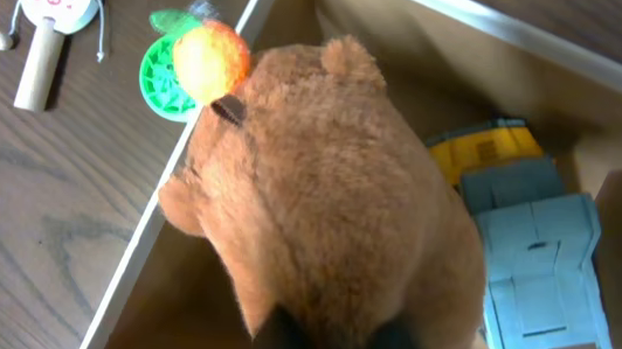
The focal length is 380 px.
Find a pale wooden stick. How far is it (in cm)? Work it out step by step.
Position in the image: (30, 100)
Opposite edges: (28, 109), (53, 22)
Size in the image = √((53 − 28)² + (109 − 22)²) = 91 px
Physical size ≈ 5.8 cm
Distance = focal length × physical size / size in the image = 380 × 5.8 / 91 = 24.2 cm
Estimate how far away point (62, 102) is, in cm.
24.9
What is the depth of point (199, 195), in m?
0.093
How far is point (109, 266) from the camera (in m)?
0.243
